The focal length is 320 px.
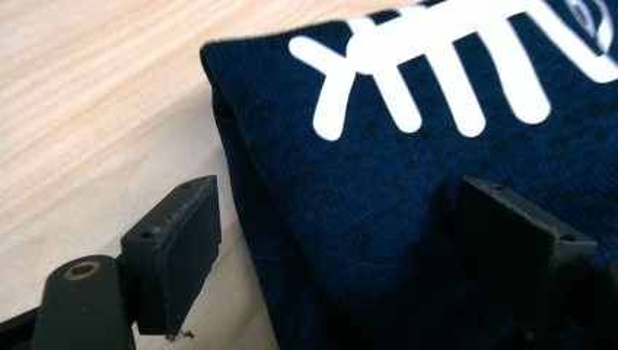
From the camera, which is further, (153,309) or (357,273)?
(357,273)

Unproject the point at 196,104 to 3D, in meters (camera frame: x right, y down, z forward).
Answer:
(-0.047, -0.029, 0.132)

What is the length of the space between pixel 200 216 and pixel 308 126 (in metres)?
0.040

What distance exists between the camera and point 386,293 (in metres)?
0.079

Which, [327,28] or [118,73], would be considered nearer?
[327,28]

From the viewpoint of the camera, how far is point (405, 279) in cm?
8.0

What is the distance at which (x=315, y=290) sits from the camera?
8.5cm

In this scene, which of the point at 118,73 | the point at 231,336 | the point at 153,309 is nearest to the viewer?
the point at 153,309

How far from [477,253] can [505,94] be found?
5.7 cm

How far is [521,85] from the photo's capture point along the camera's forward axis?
0.104 m

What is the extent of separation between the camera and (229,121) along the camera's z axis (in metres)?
0.099

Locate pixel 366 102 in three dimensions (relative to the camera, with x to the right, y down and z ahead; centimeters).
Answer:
(1.9, -2.3, 10.1)

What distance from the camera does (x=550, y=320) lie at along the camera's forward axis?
0.201 ft

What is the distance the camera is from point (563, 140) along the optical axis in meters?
0.098

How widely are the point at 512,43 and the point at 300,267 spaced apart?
103mm

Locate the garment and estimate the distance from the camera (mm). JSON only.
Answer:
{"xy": [408, 181], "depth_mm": 95}

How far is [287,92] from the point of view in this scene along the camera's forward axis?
0.319ft

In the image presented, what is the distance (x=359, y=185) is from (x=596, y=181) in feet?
0.204
